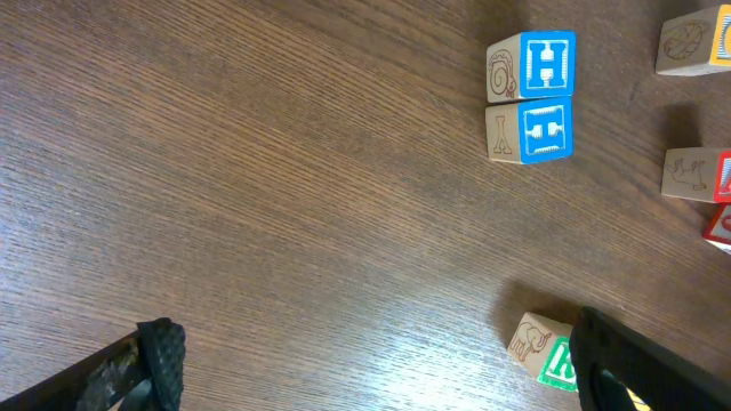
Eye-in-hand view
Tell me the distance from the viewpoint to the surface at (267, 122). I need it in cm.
Maybe 18.4 centimetres.
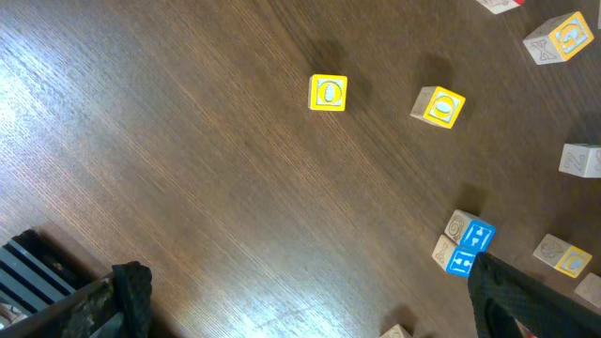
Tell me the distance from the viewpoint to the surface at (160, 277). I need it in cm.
Maybe 33.1 centimetres.
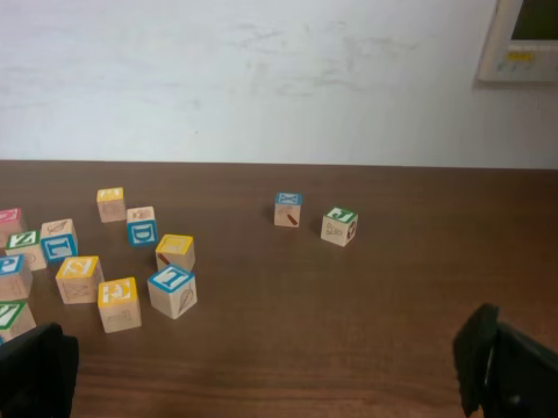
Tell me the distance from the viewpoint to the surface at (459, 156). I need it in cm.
Maybe 64.9 centimetres.
